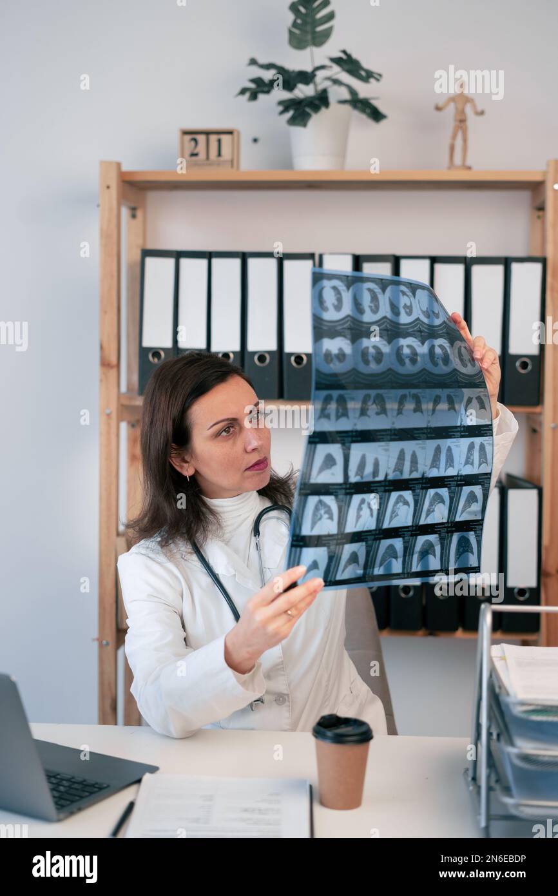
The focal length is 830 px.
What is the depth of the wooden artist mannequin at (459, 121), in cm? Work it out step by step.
Opposite edges: (453, 94), (470, 169)
Physical size parallel to the image plane ≈ 20.4 cm
Apparent size = √((470 − 453)² + (169 − 94)²) = 77 px
Distance from the camera = focal length × physical size ÷ apparent size = 830 × 20.4 ÷ 77 = 219.9 cm
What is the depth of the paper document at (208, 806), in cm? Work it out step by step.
Opposite edges: (133, 807), (312, 807)
Physical size parallel to the image plane ≈ 20.7 cm
Apparent size = 312 − 133 = 179 px
Distance from the camera = focal length × physical size ÷ apparent size = 830 × 20.7 ÷ 179 = 96.0 cm
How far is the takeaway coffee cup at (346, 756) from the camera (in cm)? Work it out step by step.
Opposite edges: (345, 716), (329, 809)
Physical size parallel to the image plane ≈ 10.7 cm
Apparent size = √((345 − 329)² + (809 − 716)²) = 94 px
Distance from the camera = focal length × physical size ÷ apparent size = 830 × 10.7 ÷ 94 = 94.5 cm
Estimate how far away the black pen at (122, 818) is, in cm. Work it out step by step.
Opposite edges: (134, 801), (111, 838)
Physical size parallel to the image plane ≈ 4.9 cm
Apparent size = √((134 − 111)² + (838 − 801)²) = 44 px
Distance from the camera = focal length × physical size ÷ apparent size = 830 × 4.9 ÷ 44 = 92.4 cm
